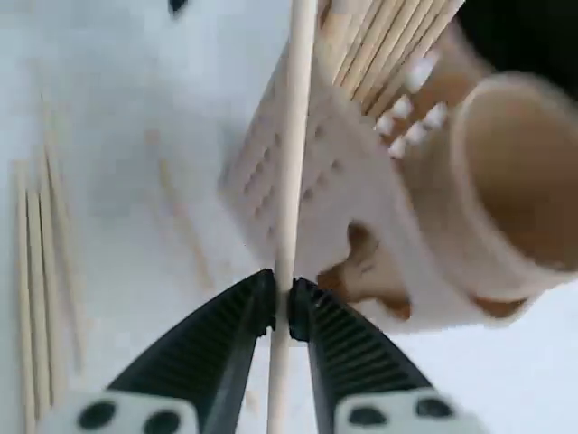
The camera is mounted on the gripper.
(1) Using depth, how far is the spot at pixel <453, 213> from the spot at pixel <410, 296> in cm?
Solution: 5.3
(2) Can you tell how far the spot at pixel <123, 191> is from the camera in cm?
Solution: 25.3
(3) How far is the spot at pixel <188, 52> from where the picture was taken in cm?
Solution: 28.9
